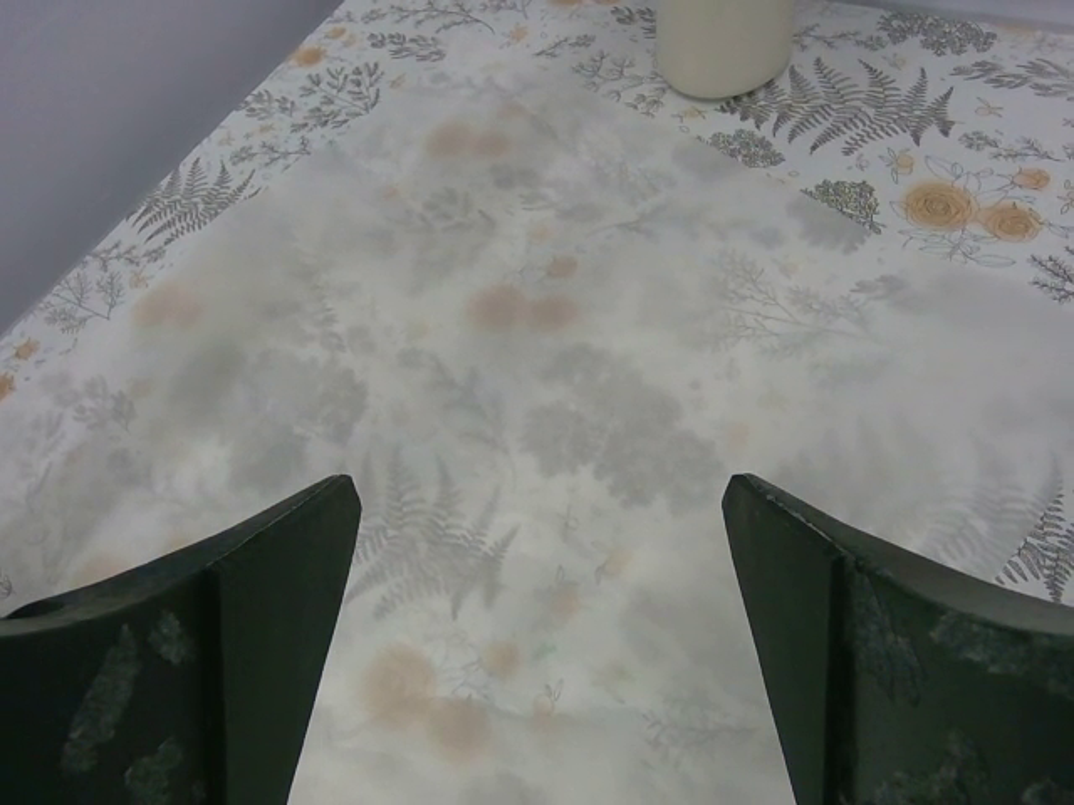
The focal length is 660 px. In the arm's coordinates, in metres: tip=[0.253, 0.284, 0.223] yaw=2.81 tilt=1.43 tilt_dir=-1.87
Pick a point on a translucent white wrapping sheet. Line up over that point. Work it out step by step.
Translucent white wrapping sheet: at (516, 309)
Going straight down, the gripper lands at: (641, 663)
Offset right in the picture ≈ -0.062 m
Offset up in the picture ≈ 0.224 m
Picture right, in the arm's axes = (cos(yaw), sin(yaw)) = (cos(2.81), sin(2.81)) = (-0.946, 0.326)
Picture up, in the arm's axes = (-sin(yaw), cos(yaw)) = (-0.326, -0.946)
Move = offset right × picture right + offset up × picture up = -0.062 × (-0.946, 0.326) + 0.224 × (-0.326, -0.946) = (-0.014, -0.232) m
Goal = tip + move = (0.253, 0.284) + (-0.014, -0.232) = (0.239, 0.052) m
Length of the move = √((-0.014)² + (-0.232)²) = 0.232 m
Lined up to begin with (within 0.02 m)? 0.232 ≥ 0.02, so no
